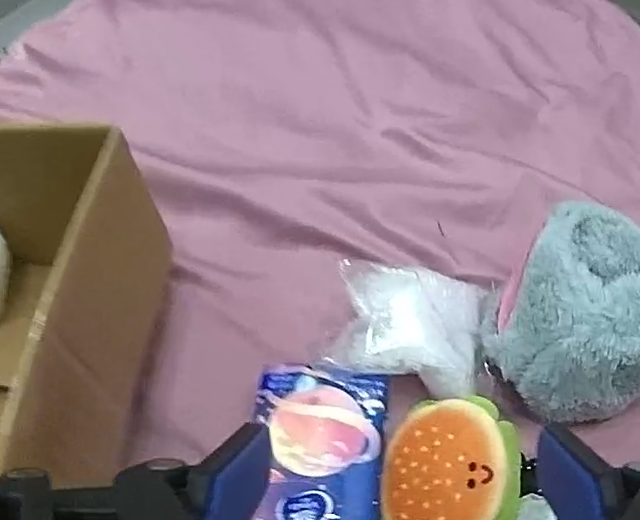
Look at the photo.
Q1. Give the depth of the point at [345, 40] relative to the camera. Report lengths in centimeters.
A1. 39.2 cm

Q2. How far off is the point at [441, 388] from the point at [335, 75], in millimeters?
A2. 215 mm

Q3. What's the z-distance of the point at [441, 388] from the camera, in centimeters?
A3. 23.7 cm

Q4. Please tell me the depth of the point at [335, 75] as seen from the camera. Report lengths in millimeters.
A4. 375 mm

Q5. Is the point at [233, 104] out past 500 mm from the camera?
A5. no

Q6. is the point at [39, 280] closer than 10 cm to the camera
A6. no

